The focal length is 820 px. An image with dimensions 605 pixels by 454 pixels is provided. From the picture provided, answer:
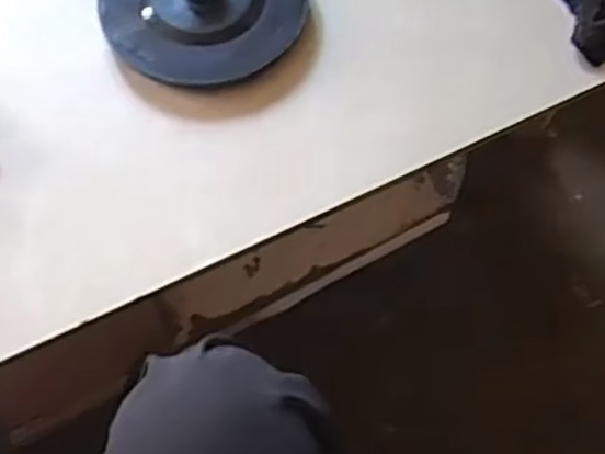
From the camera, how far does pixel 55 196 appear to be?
528mm

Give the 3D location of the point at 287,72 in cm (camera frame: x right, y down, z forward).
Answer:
(-1.0, -10.6, 56.8)

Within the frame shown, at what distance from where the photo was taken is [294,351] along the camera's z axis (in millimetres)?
980

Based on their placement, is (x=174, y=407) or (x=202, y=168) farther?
(x=202, y=168)

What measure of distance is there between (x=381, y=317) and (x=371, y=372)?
6.7 cm

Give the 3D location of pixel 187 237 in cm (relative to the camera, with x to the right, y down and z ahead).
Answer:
(-7.1, 0.6, 51.2)

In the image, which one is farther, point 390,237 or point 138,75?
point 390,237

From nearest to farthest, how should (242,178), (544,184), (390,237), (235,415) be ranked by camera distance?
(235,415) < (242,178) < (390,237) < (544,184)

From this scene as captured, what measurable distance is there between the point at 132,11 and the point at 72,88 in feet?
0.22

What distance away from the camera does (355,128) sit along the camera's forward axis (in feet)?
1.79

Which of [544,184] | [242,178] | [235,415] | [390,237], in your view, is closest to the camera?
[235,415]

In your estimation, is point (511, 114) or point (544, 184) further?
point (544, 184)

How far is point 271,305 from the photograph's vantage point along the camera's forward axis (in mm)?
876

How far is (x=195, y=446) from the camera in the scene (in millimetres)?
384

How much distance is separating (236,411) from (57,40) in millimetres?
319

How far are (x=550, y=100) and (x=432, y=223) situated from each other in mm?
379

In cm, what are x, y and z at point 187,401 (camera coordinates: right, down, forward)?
(-5.5, 8.4, 39.5)

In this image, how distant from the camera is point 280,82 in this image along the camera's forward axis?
1.855 ft

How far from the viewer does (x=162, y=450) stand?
389 millimetres

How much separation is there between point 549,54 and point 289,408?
314 mm

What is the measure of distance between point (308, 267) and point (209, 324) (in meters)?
0.12

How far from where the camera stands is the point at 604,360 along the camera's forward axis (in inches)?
38.47

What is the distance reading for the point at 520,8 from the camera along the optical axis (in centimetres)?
58.5
